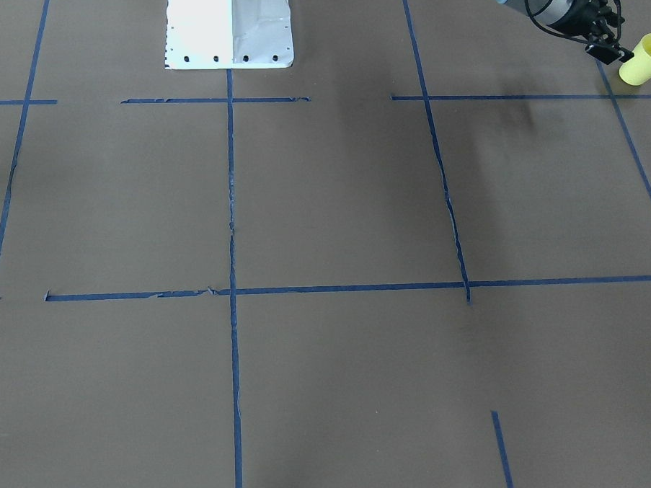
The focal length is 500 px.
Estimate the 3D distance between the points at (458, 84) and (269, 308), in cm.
62.7
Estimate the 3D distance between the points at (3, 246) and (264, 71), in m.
0.59
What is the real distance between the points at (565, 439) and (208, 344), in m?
0.57
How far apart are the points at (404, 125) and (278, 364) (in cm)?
53.6
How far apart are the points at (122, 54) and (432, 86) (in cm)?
64.6
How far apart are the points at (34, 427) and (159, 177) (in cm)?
45.3
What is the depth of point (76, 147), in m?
0.94
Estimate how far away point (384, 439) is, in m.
0.75
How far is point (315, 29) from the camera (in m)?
1.08
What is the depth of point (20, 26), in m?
1.06
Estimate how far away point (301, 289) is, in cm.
84.1
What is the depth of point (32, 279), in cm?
83.1
